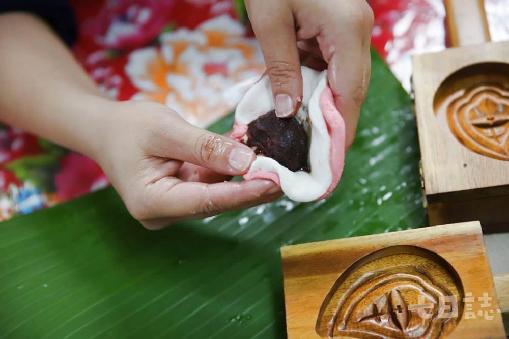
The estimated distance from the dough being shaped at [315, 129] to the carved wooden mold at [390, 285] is 3.8 inches.
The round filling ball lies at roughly 15.0 inches from the camera.
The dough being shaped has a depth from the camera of 14.9 inches.
